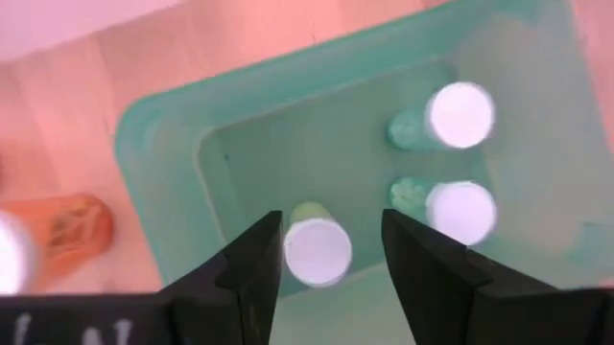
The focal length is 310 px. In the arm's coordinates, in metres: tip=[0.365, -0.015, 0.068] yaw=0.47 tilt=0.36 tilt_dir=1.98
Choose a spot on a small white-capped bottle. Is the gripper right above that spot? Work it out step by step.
Small white-capped bottle: at (318, 251)
Where the gripper would land: (335, 226)
Offset right in the picture ≈ -0.006 m
Offset up in the picture ≈ -0.008 m
Picture right, in the arm's axes = (cos(yaw), sin(yaw)) = (cos(0.47), sin(0.47)) = (0.892, 0.453)
Picture up, in the arm's axes = (-sin(yaw), cos(yaw)) = (-0.453, 0.892)
Move = offset right · picture right + offset up · picture up = -0.006 · (0.892, 0.453) + (-0.008) · (-0.453, 0.892) = (-0.002, -0.010) m
Goal = tip + move = (0.365, -0.015) + (-0.002, -0.010) = (0.363, -0.025) m
Distance to move = √((-0.002)² + (-0.010)²) = 0.010 m
Lined up (within 0.02 m)? 0.010 < 0.02, so yes
